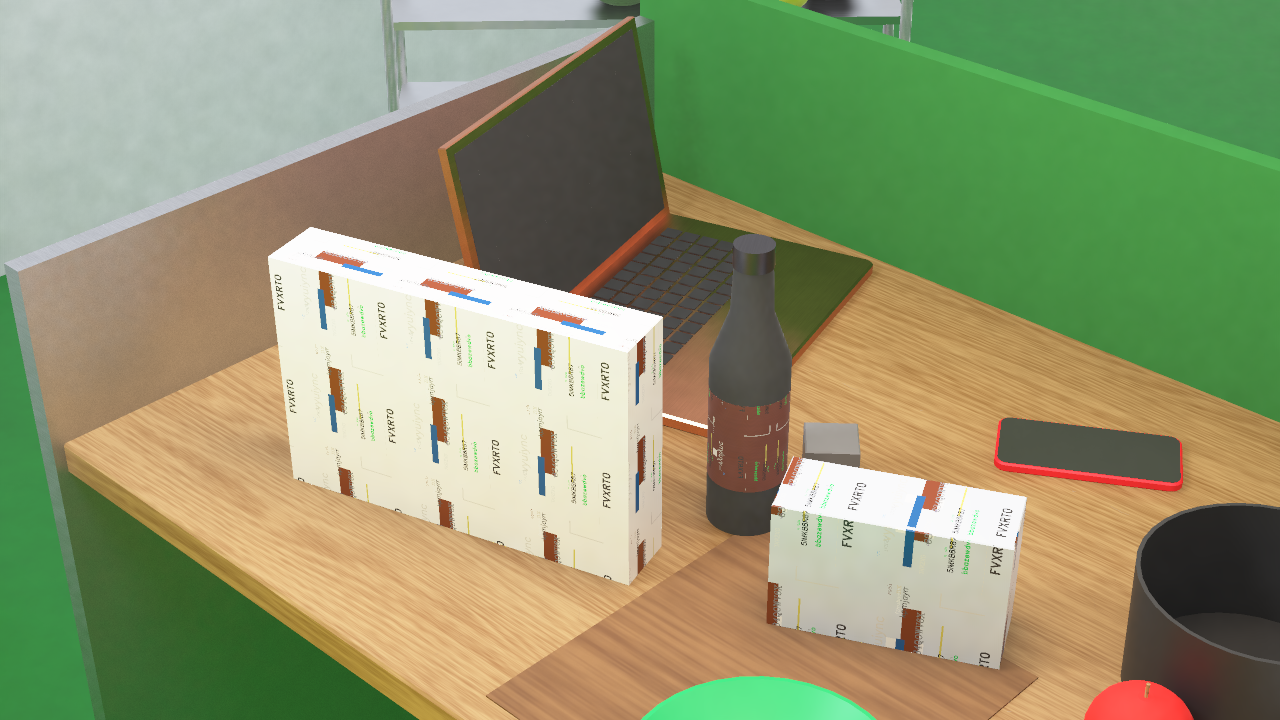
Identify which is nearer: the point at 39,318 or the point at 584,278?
the point at 39,318

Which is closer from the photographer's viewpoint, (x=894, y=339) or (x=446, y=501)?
(x=446, y=501)

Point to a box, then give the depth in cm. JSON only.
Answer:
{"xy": [894, 561], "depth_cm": 126.7}

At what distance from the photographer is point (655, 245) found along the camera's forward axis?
1787mm

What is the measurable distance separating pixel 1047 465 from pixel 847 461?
16.6 cm

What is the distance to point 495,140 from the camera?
1.575 m

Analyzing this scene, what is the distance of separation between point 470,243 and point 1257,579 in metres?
0.665

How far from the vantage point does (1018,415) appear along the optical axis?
1.559m

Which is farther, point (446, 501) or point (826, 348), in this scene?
point (826, 348)

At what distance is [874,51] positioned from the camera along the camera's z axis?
5.563 feet

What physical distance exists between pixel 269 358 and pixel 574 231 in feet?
0.955

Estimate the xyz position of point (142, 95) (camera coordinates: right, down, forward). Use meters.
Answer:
(-0.989, -0.526, 3.761)

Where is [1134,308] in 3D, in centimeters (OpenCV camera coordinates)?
(42.0, -4.4, 160.6)

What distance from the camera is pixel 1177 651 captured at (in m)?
1.188

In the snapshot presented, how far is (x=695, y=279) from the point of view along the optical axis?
1.730 meters

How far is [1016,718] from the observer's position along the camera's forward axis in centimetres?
124.7

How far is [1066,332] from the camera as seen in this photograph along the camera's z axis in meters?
1.667

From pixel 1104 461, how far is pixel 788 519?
1.116ft

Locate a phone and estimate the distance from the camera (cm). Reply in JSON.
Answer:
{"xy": [1089, 454], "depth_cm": 149.6}
